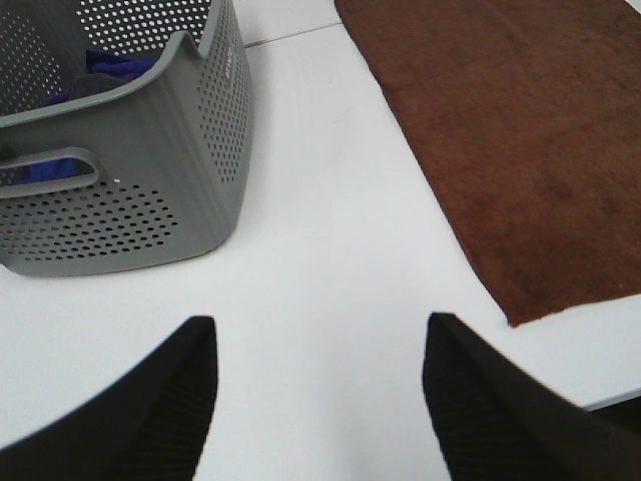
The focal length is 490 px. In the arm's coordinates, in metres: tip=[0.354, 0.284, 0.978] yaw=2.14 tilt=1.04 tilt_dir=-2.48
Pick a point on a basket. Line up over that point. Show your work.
Basket: pixel (131, 170)
Spot straight below the gripper: below the image
Error right in the image ~ -0.154 m
Error up in the image ~ 0.201 m
Image right, in the arm's axes = (cos(yaw), sin(yaw)) = (cos(2.14), sin(2.14)) = (-0.539, 0.842)
Image up, in the arm's axes = (-sin(yaw), cos(yaw)) = (-0.842, -0.539)
Move = error right * image right + error up * image up = -0.154 * (-0.539, 0.842) + 0.201 * (-0.842, -0.539) = (-0.086, -0.238) m
Target = tip + move = (0.354, 0.284) + (-0.086, -0.238) = (0.268, 0.046) m
Length of the move = sqrt((-0.086)**2 + (-0.238)**2) = 0.253 m
Lined up already (within 0.02 m)? 0.253 >= 0.02, so no
